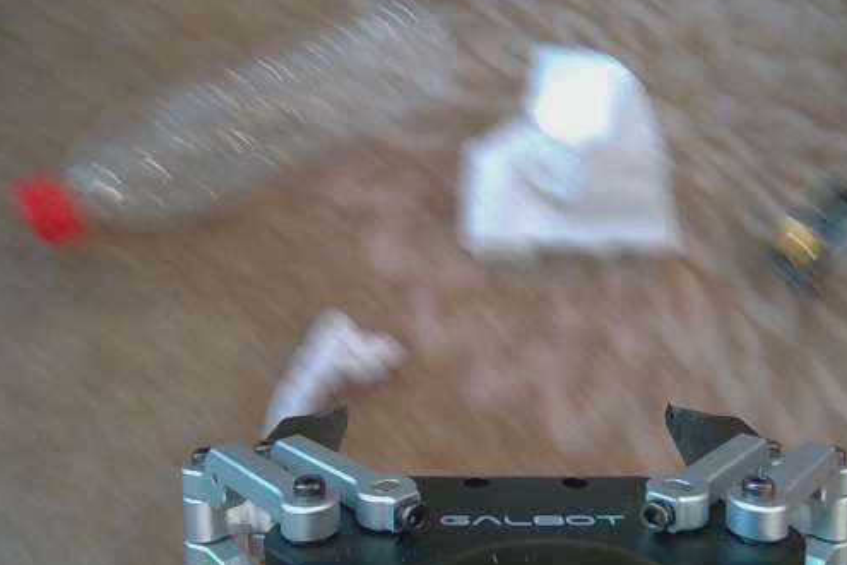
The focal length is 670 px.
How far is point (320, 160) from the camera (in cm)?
39.3
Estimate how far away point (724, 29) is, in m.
0.497
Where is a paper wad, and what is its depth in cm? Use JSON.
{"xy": [568, 166], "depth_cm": 37.2}
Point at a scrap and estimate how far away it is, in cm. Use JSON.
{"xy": [339, 360], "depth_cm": 33.9}
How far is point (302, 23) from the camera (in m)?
0.431
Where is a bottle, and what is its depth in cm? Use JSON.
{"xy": [247, 125], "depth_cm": 34.3}
